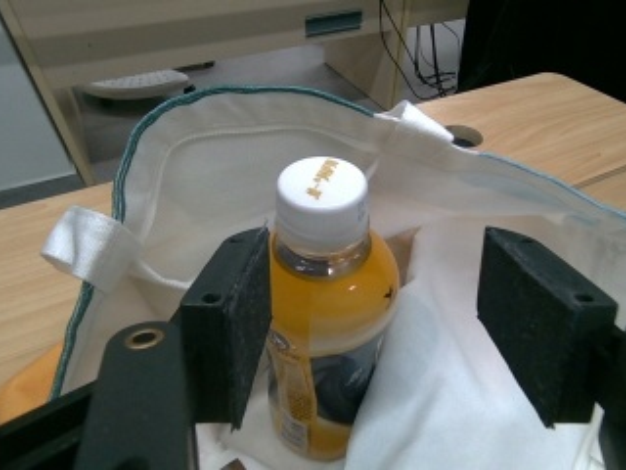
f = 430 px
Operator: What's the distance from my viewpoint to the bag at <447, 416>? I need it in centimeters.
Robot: About 19.8cm.
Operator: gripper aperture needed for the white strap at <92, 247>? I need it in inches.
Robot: About 0.9in.
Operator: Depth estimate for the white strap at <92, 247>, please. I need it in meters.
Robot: About 0.144m.
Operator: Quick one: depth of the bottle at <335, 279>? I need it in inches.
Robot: About 5.6in.
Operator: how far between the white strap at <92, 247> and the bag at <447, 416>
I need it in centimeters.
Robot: About 16.7cm.
